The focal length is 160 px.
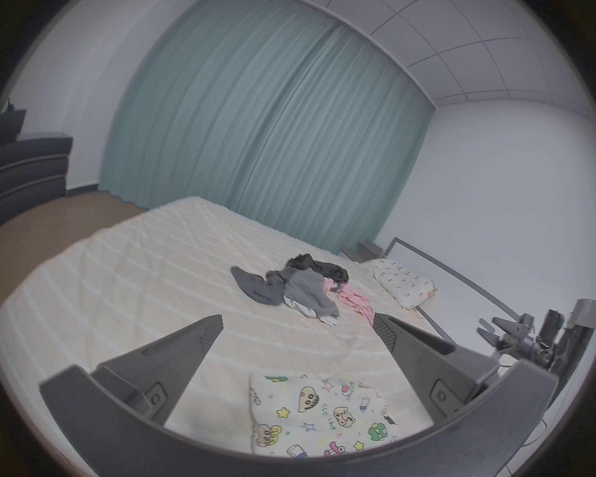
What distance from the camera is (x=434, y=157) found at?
143.6 centimetres

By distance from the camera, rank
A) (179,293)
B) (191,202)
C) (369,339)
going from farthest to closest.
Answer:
(191,202), (369,339), (179,293)

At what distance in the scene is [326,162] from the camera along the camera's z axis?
5.000 ft

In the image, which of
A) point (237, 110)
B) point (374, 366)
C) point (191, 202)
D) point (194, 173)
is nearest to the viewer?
point (374, 366)

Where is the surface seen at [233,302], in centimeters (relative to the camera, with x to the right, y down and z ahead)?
(-18.8, 18.8, 43.4)

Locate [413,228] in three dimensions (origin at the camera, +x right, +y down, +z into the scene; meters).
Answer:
(1.255, -0.108, 1.503)

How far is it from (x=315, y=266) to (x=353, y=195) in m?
1.248

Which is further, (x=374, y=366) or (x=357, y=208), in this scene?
(x=357, y=208)

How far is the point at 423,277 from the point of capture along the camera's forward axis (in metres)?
1.152

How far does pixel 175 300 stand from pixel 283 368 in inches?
12.27

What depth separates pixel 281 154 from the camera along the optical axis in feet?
4.598

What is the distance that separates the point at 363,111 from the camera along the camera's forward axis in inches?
54.26

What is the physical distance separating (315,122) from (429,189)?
143.0cm

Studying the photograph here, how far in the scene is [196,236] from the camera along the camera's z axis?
2.131 feet

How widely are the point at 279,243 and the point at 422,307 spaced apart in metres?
1.299

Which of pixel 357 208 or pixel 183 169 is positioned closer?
pixel 183 169

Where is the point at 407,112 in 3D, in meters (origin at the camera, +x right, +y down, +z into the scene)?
(1.387, -1.597, 1.447)

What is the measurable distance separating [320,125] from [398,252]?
1.535m

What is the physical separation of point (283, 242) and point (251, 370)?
3.029 feet

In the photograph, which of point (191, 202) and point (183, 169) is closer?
point (191, 202)

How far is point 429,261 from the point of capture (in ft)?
3.933

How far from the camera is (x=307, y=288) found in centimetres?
57.6

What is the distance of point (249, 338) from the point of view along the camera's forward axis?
13.79 inches
